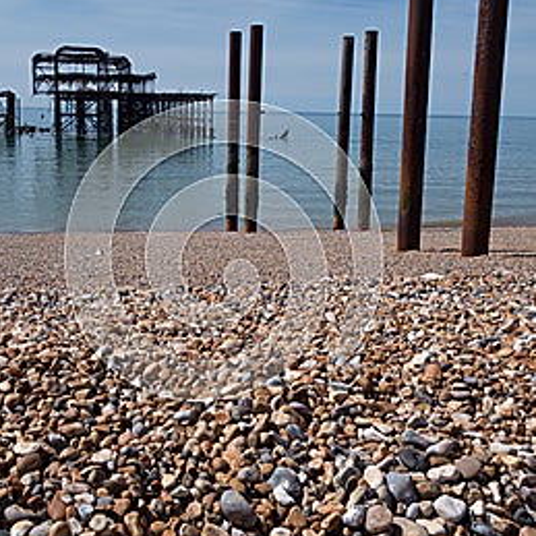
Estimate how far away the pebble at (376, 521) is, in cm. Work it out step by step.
Edge pixels: (377, 503), (377, 534)
True size ~ 9.3 cm
Size in pixels = 534 - 503 = 31 px
Focal length ~ 720 px
Depth = focal length * true size / size in pixels = 720 * 9.3 / 31 = 216.0 cm
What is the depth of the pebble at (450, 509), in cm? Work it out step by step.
Edge pixels: (433, 507), (466, 507)
True size ~ 9.9 cm
Size in pixels = 466 - 433 = 33 px
Depth = focal length * true size / size in pixels = 720 * 9.9 / 33 = 216.0 cm
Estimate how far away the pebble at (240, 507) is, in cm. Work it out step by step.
Edge pixels: (221, 495), (254, 527)
True size ~ 14.0 cm
Size in pixels = sqrt((254 - 221)**2 + (527 - 495)**2) = 46 px
Depth = focal length * true size / size in pixels = 720 * 14.0 / 46 = 219.1 cm
